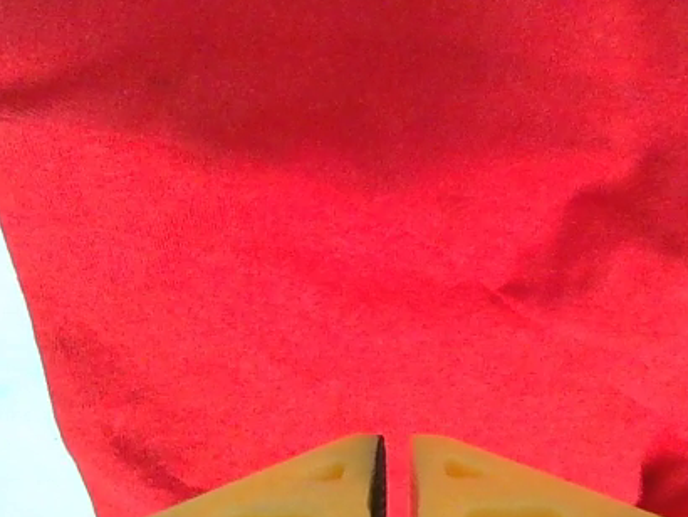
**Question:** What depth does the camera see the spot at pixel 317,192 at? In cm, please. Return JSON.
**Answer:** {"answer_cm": 13}

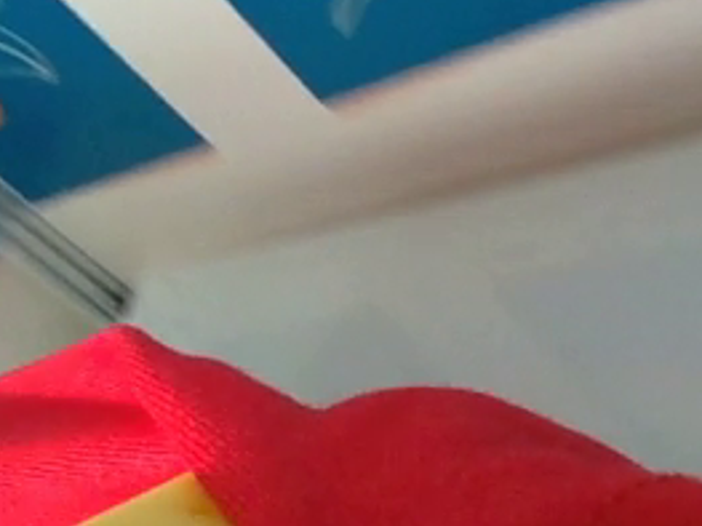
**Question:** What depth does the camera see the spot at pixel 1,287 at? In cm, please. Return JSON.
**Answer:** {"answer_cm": 104}

